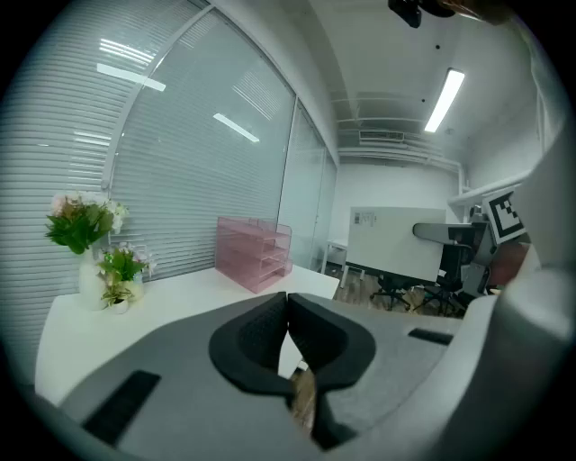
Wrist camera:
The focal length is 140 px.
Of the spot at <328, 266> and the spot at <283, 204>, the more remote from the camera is the spot at <328, 266>.
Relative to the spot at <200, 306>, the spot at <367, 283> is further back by 7 feet.
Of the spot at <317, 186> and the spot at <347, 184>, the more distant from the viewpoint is the spot at <347, 184>.
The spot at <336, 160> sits 9 feet from the camera.
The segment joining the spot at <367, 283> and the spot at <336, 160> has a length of 9 feet.
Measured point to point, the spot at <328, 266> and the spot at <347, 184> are 7 feet apart.
